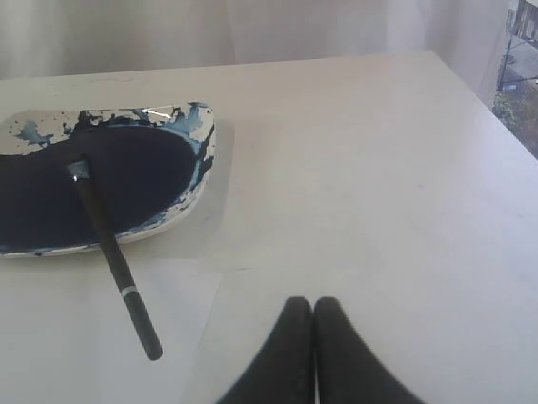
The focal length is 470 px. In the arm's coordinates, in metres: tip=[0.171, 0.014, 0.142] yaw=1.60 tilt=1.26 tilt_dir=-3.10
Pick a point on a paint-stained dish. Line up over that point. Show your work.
Paint-stained dish: pixel (149, 154)
Spot straight below the gripper: below the picture
Offset right in the picture ≈ -0.158 m
Offset up in the picture ≈ 0.335 m
Picture right, in the arm's axes = (cos(yaw), sin(yaw)) = (cos(1.60), sin(1.60)) = (-0.029, 1.000)
Picture up, in the arm's axes = (-sin(yaw), cos(yaw)) = (-1.000, -0.029)
Move = offset right × picture right + offset up × picture up = -0.158 × (-0.029, 1.000) + 0.335 × (-1.000, -0.029) = (-0.330, -0.168) m
Target = tip + move = (0.171, 0.014) + (-0.330, -0.168) = (-0.159, -0.154) m
Distance to move = √((-0.330)² + (-0.168)²) = 0.370 m
Lined up before moving (within 0.02 m)? 0.370 ≥ 0.02, so no
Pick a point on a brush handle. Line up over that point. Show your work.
Brush handle: pixel (91, 202)
Spot straight below the gripper: below the picture
Offset right in the picture ≈ -0.184 m
Offset up in the picture ≈ 0.248 m
Picture right, in the arm's axes = (cos(yaw), sin(yaw)) = (cos(1.60), sin(1.60)) = (-0.029, 1.000)
Picture up, in the arm's axes = (-sin(yaw), cos(yaw)) = (-1.000, -0.029)
Move = offset right × picture right + offset up × picture up = -0.184 × (-0.029, 1.000) + 0.248 × (-1.000, -0.029) = (-0.243, -0.191) m
Target = tip + move = (0.171, 0.014) + (-0.243, -0.191) = (-0.072, -0.177) m
Distance to move = √((-0.243)² + (-0.191)²) = 0.309 m
Lined up before moving (within 0.02 m)? 0.309 ≥ 0.02, so no
